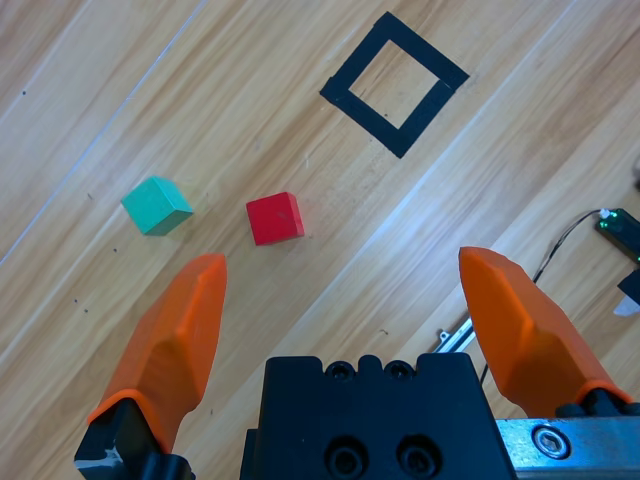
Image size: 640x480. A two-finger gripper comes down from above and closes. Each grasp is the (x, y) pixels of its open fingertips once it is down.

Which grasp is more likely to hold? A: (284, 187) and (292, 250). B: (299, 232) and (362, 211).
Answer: A

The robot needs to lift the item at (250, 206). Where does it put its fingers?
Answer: [[248, 229], [310, 212]]

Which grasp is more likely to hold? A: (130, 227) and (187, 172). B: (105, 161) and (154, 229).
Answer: A

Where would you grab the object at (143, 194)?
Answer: [[157, 244], [180, 175]]

